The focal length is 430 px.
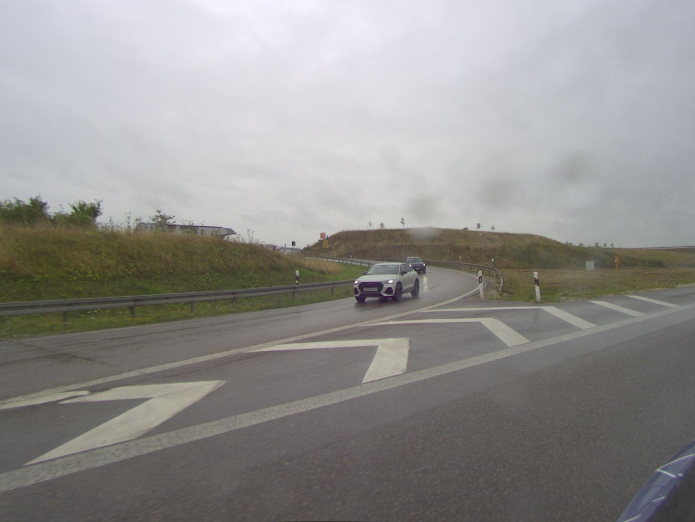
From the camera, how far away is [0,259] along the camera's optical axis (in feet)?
46.1

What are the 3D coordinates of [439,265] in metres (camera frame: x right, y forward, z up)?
(11.70, 56.00, -0.49)

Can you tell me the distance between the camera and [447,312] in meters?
11.9

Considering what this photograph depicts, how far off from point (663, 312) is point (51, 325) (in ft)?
53.8

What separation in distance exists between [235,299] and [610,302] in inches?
518

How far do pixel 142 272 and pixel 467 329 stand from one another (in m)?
14.3

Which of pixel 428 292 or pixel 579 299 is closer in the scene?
pixel 579 299

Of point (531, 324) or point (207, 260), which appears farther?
point (207, 260)

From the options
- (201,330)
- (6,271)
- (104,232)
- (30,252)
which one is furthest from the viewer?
(104,232)

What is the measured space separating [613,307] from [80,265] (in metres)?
18.5

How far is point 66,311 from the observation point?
11564 millimetres

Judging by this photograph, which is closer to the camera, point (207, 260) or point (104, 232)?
point (104, 232)

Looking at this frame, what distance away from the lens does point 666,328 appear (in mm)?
9645

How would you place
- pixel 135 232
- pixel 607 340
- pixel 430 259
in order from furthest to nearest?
pixel 430 259 → pixel 135 232 → pixel 607 340

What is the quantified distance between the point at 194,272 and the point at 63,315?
7112 mm

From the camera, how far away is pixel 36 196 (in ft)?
75.3

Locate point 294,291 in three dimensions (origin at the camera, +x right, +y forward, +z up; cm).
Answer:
(-250, 2003, -138)

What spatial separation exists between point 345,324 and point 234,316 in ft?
14.6

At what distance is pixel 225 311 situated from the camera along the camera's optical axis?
49.1 feet

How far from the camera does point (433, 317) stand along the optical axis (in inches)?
419

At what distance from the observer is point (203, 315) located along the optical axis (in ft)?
45.0

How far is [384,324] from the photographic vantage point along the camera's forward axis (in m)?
9.47

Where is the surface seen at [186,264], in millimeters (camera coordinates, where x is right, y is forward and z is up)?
(-7763, 20375, -177)
